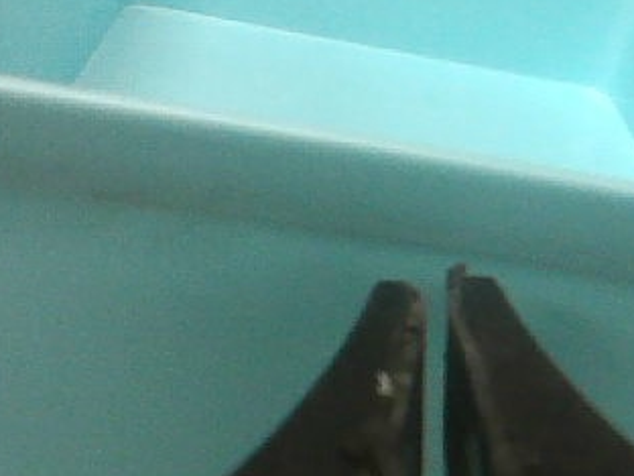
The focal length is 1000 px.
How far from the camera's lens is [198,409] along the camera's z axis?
0.15 m

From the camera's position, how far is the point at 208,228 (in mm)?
137

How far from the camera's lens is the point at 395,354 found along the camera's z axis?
0.305 feet

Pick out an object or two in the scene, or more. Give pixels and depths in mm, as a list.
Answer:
- box (192, 302): 143 mm

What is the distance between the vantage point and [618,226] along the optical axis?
0.438 ft

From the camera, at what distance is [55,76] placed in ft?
1.08

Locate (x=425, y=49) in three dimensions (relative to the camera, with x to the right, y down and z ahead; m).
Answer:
(0.047, -0.082, 0.430)

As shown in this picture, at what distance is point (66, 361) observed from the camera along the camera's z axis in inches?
5.89

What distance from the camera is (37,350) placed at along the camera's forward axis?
14.9 centimetres

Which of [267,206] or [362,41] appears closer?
[267,206]

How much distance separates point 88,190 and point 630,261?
7.3 cm

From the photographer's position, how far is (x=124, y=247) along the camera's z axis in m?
0.14

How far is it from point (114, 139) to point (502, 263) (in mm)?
54

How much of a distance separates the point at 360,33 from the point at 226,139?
30.9 cm

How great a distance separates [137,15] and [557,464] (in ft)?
1.20

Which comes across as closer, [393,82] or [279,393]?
[279,393]

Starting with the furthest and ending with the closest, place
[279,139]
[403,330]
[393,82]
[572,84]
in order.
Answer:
[572,84]
[393,82]
[279,139]
[403,330]

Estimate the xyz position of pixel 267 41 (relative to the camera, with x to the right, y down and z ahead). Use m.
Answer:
(-0.021, -0.082, 0.417)
